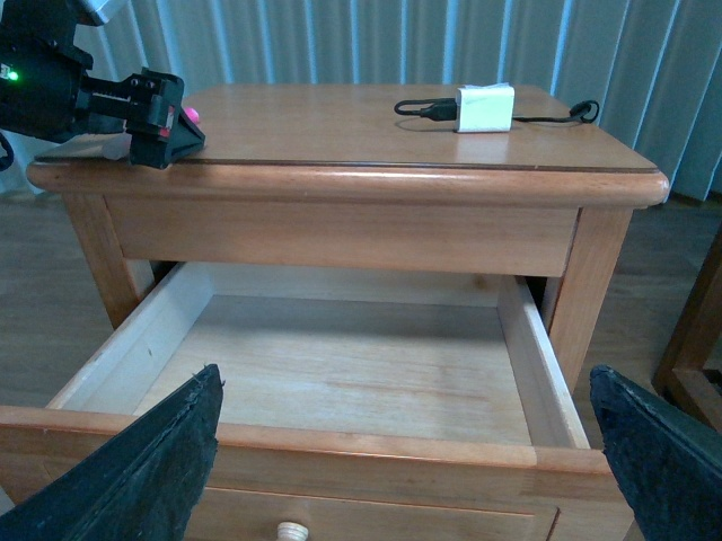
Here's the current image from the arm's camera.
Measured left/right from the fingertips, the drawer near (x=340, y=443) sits 20 millimetres left.
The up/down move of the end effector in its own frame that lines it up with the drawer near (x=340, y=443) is 123 millimetres down.
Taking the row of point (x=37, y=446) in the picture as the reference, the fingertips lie above it.
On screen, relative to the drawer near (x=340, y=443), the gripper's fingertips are higher.
